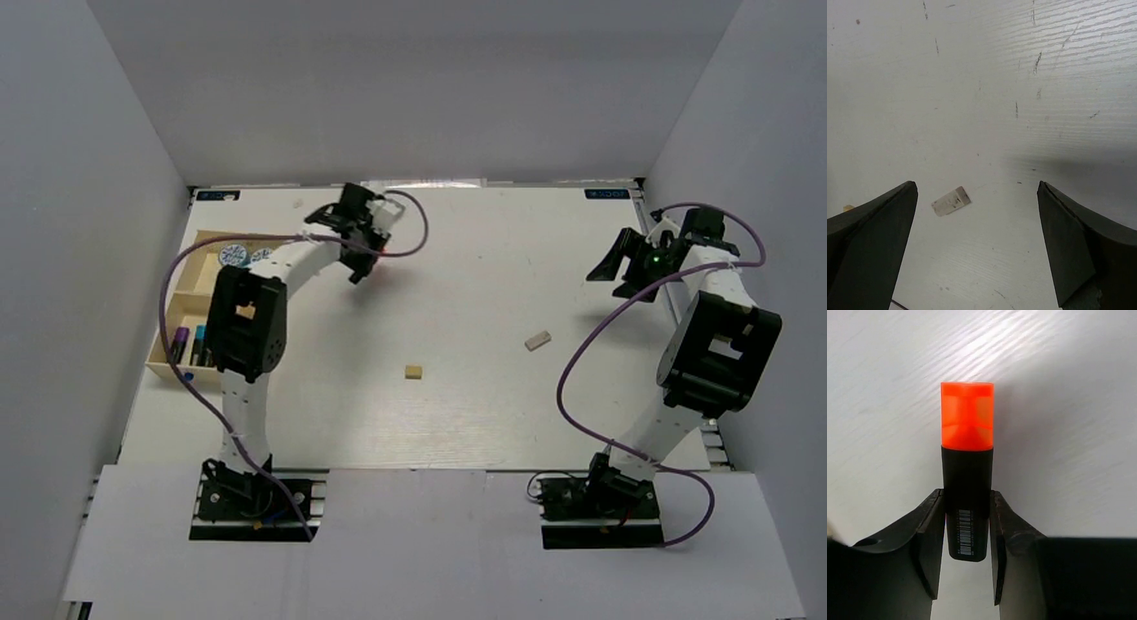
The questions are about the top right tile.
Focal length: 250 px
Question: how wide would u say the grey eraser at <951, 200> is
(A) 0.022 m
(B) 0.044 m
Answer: A

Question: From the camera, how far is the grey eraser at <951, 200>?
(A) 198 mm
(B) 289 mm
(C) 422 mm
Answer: B

